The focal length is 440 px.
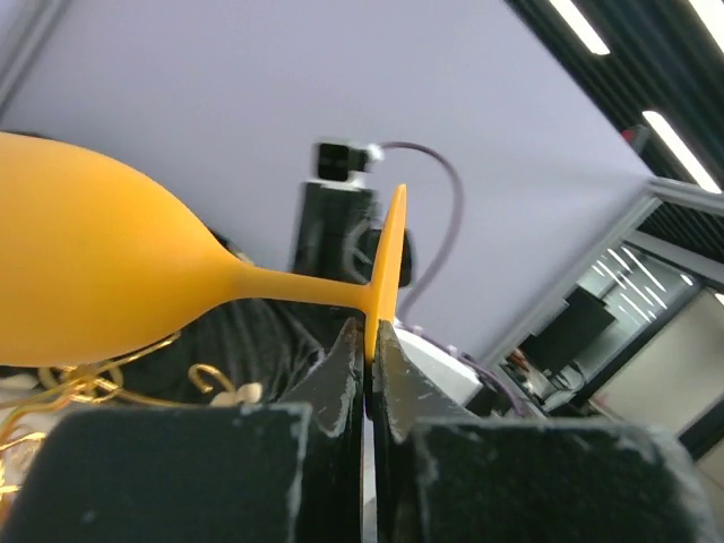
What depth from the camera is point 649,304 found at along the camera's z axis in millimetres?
4422

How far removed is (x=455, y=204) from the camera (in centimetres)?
85.4

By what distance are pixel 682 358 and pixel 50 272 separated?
491.4 cm

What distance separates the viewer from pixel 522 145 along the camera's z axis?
2.721 feet

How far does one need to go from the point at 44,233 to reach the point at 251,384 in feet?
2.152

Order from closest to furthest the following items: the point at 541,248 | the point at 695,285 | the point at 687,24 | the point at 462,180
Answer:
the point at 462,180 < the point at 541,248 < the point at 687,24 < the point at 695,285

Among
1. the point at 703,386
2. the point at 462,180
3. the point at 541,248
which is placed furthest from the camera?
the point at 703,386

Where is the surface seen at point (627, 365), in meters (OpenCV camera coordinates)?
(2.565, 0.927, 4.329)

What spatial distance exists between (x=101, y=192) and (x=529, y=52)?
0.817 meters

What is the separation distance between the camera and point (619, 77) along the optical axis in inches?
115.44

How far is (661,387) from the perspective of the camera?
399.6 centimetres

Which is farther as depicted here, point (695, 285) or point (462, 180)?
point (695, 285)

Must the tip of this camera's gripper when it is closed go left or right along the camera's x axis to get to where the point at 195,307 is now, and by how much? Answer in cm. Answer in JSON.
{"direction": "left", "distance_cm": 5.7}

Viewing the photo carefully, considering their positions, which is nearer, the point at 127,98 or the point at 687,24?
the point at 127,98

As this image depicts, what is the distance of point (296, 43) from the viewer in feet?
2.344

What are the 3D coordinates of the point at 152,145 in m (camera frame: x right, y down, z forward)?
(-0.365, -0.215, 0.743)

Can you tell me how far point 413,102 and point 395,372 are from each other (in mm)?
752

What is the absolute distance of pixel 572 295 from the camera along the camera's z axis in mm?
1063

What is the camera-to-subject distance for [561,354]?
3.393 ft

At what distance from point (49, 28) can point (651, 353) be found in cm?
492.3

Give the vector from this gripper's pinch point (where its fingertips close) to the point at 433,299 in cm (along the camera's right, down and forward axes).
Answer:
(13.7, 3.7, 77.7)

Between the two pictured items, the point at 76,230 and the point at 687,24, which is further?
the point at 687,24

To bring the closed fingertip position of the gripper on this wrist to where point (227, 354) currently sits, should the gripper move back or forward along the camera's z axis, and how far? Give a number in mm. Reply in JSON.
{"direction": "forward", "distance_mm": 557}

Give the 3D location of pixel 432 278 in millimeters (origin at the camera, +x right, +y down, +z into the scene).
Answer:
(133, 14, 907)

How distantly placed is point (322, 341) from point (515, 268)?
42.7 centimetres

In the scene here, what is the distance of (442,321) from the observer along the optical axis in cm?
95.1

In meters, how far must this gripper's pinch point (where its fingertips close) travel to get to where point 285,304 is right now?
0.667
